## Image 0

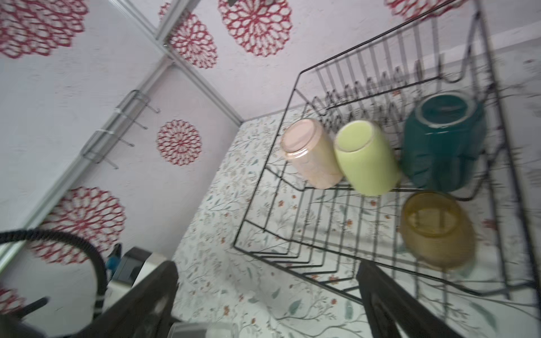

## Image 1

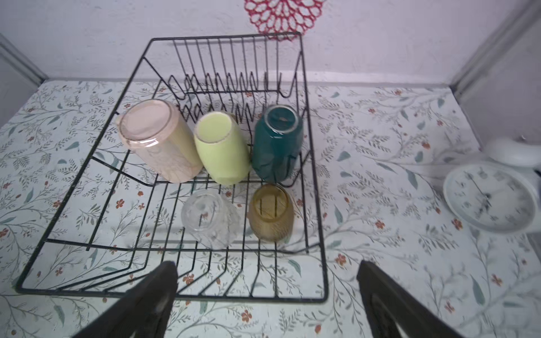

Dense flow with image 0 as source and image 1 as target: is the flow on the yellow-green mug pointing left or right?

Left

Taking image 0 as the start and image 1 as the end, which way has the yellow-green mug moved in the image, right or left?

Left

